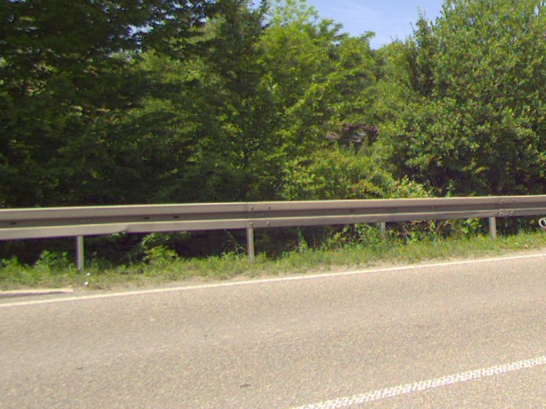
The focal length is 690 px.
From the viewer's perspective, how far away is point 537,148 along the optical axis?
782 inches

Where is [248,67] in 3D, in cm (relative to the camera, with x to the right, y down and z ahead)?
(-41, -237, 1249)

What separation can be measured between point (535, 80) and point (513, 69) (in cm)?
110

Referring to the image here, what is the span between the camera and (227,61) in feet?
40.7

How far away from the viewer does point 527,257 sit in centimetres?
891

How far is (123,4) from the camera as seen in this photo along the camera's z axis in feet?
34.2

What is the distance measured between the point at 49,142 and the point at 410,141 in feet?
36.5

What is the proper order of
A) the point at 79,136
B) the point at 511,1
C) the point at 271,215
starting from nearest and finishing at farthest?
the point at 271,215 < the point at 79,136 < the point at 511,1

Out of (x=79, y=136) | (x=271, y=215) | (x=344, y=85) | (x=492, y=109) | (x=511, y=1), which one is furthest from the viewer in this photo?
(x=344, y=85)

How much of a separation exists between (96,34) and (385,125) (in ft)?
36.3

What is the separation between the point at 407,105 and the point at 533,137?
13.4 feet

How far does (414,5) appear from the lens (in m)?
22.1

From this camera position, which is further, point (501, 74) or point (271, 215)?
point (501, 74)

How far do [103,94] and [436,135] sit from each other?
10485mm

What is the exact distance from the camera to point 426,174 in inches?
843

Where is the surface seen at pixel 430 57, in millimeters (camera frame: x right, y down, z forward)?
(4735, -4265, 20089)

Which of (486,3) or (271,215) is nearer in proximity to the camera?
(271,215)

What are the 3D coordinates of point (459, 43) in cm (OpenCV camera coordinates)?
(584, -485, 2066)

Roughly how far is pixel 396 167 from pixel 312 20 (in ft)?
46.6

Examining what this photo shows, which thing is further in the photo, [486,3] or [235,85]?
[486,3]

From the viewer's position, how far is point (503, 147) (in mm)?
19753

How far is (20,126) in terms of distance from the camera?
406 inches

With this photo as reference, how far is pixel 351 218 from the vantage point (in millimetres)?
9317
